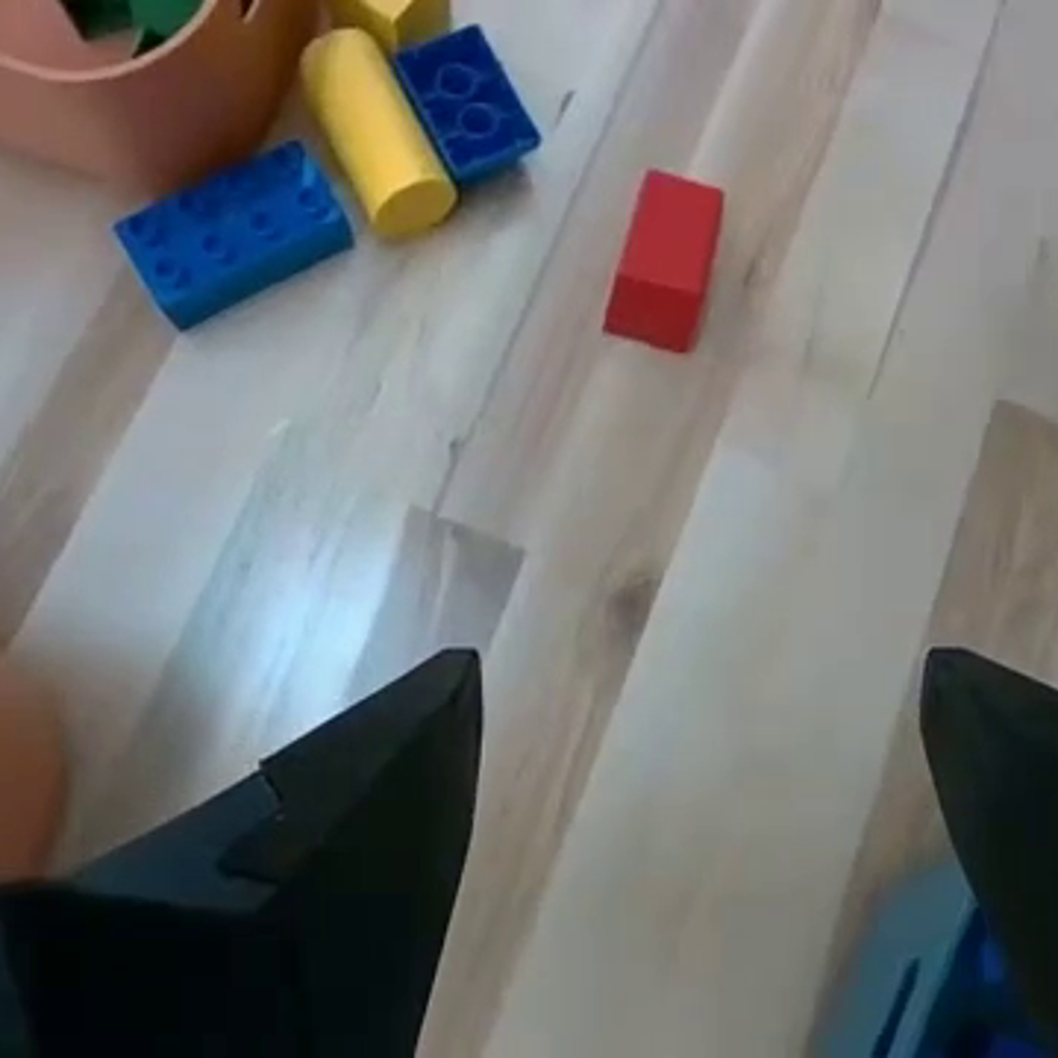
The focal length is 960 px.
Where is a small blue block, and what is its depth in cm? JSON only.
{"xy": [221, 239], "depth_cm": 29.3}
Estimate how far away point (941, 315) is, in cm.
34.0
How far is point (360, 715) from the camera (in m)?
0.087
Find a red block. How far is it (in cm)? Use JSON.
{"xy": [665, 274], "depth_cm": 30.6}
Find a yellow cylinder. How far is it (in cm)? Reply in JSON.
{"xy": [404, 189], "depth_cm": 29.5}
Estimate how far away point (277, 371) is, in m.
0.307
